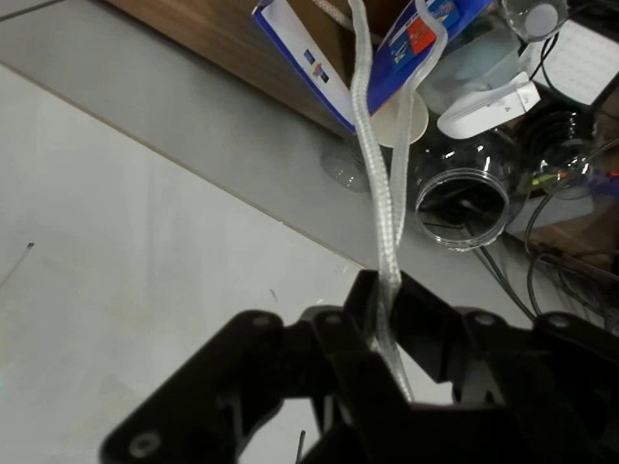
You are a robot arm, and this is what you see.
### What is the distance between the camera and the spot at pixel (396, 383)?
3.7 inches.

### Find out if the spot at pixel (200, 46) is farther than 55 inches from the camera
Yes or no?
No.

### The spot at pixel (325, 295) is how far from the camera?
22.5 inches.

### Please tell me the depth of the spot at pixel (603, 95) as seen from the camera.
26.3 inches.

### So how far away from us is the spot at pixel (307, 249) in this picture?
24.0 inches.

### How far is the spot at pixel (583, 87) from where the picture was taken?
26.2 inches.

### What's the z-distance of the spot at pixel (182, 116) from the camera?
26.1 inches.

